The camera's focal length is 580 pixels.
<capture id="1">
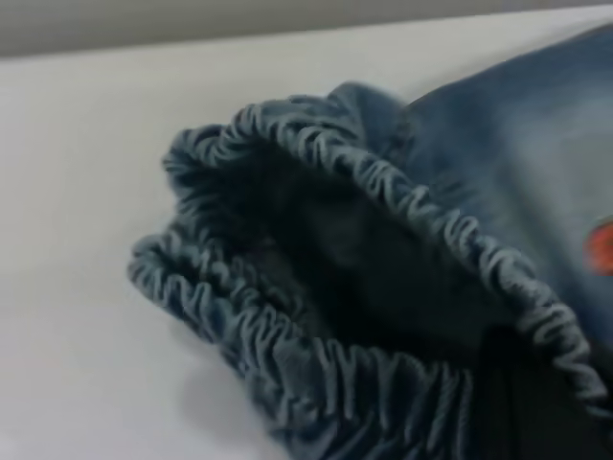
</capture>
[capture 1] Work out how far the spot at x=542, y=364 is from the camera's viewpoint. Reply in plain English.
Depth: 0.107 m.

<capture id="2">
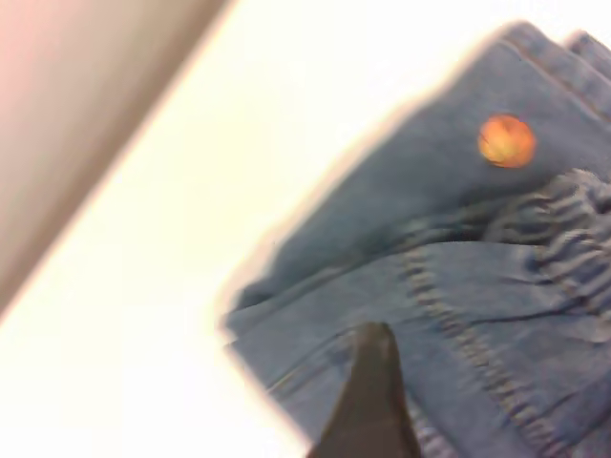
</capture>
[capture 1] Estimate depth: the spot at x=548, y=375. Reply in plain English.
0.104 m or so.

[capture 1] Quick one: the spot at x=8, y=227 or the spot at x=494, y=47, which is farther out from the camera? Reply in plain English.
My answer is the spot at x=494, y=47.

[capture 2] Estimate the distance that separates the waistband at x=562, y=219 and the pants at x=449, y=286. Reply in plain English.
Somewhere around 0.066 m.

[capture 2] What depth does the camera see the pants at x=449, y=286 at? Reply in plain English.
0.314 m, roughly.

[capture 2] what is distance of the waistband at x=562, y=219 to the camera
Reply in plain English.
0.301 m, roughly.

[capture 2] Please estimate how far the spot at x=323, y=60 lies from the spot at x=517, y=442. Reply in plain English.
Roughly 0.236 m in a straight line.

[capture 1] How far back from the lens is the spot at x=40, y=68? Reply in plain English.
Its depth is about 0.330 m.

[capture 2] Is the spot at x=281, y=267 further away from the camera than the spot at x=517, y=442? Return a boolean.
True

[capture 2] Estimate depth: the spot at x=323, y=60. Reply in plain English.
Close to 0.348 m.

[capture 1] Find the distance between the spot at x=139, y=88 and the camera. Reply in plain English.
Close to 0.329 m.

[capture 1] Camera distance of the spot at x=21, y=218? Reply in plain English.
Around 0.300 m.

